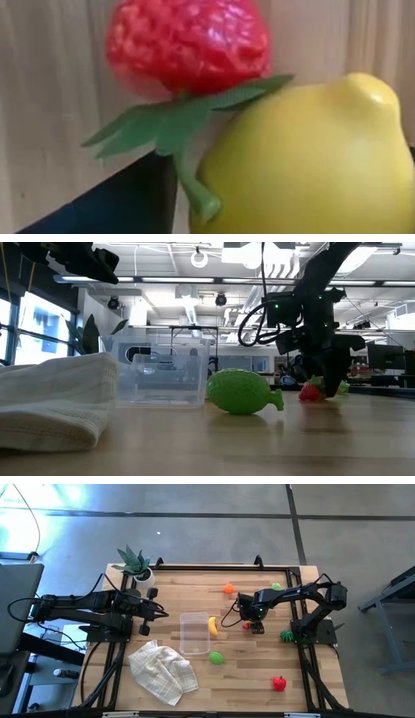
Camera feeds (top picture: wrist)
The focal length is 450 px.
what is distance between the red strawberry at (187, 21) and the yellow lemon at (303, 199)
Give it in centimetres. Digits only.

3.6

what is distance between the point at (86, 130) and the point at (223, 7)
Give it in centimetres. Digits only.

5.8

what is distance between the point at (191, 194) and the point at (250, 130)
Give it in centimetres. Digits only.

1.6

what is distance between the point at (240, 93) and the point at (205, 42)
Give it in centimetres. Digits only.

1.2

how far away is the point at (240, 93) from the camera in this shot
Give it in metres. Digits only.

0.083

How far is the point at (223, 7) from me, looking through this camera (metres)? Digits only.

0.079

